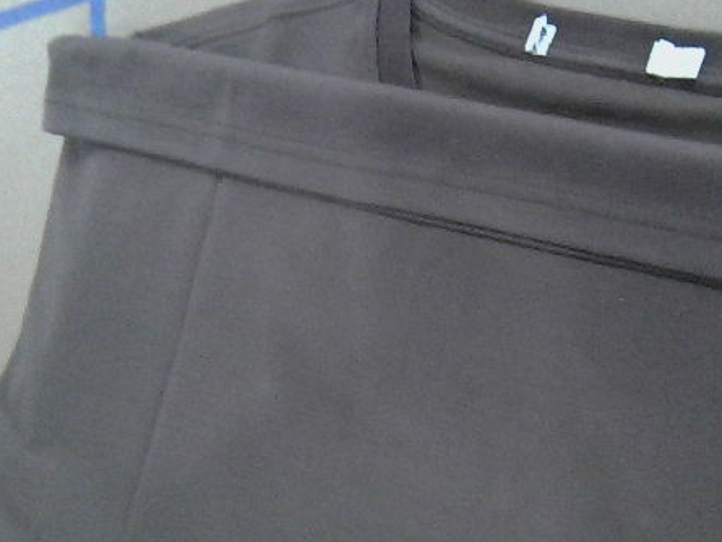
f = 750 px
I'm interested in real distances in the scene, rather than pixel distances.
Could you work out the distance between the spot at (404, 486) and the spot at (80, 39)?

~28 centimetres

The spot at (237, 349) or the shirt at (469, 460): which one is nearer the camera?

The shirt at (469, 460), I think.

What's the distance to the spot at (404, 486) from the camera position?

It's 31 centimetres away.

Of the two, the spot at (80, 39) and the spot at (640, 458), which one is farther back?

The spot at (80, 39) is deeper.

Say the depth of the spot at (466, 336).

The spot at (466, 336) sits about 30 centimetres away.

